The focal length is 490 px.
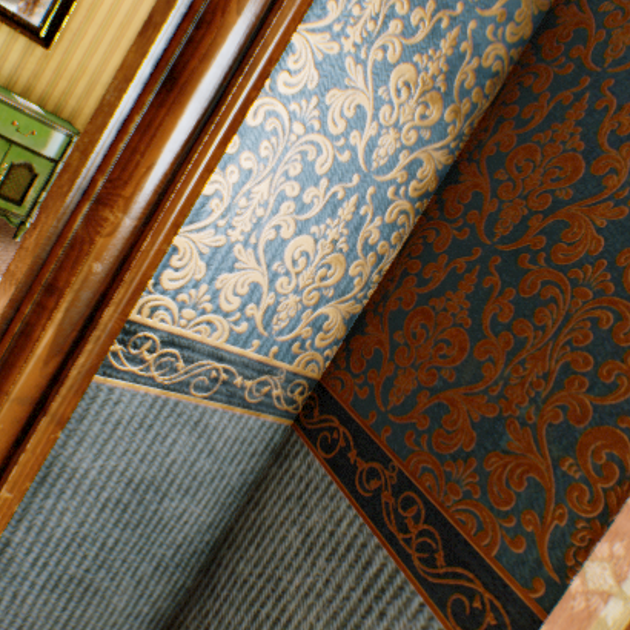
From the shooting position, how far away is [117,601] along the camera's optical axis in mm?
1619

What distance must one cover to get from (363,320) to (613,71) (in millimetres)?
958

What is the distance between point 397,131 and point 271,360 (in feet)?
2.46

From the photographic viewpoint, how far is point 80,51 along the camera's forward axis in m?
4.76

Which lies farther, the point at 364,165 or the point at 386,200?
the point at 386,200

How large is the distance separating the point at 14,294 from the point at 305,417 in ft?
3.00

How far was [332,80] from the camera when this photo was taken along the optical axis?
3.73 feet

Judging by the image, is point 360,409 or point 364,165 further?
point 360,409

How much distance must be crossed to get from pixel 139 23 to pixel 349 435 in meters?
5.28

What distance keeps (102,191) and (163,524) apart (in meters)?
1.05

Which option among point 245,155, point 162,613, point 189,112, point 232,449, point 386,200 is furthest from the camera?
point 162,613

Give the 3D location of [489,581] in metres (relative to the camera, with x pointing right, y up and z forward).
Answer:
(0.36, -0.55, 1.12)

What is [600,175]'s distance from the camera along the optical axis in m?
1.16

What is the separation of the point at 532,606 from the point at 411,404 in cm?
48

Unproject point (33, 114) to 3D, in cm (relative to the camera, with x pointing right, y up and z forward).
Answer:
(-253, 180, 416)

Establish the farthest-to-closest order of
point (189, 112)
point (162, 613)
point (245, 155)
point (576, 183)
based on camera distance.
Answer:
point (162, 613) > point (576, 183) > point (245, 155) > point (189, 112)

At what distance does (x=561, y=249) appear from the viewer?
118cm

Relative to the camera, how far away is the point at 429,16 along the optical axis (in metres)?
1.19

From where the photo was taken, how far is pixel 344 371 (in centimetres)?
156

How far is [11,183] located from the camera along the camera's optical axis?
4420mm

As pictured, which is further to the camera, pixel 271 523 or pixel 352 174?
pixel 271 523

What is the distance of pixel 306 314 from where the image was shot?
1.46 metres

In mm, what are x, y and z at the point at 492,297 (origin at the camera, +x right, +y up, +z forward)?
(456, 52, 1278)
